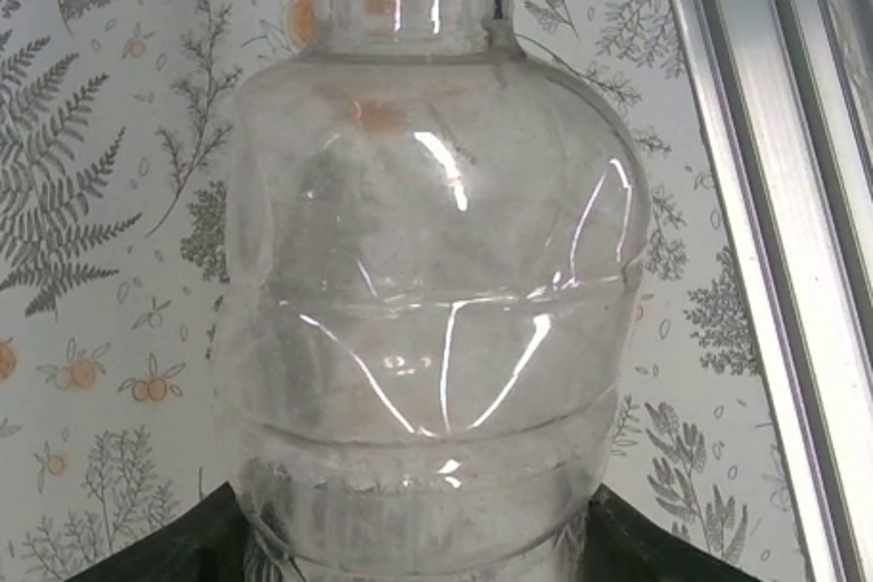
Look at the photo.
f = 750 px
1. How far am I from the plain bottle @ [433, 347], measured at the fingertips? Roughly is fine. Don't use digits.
Seven centimetres.
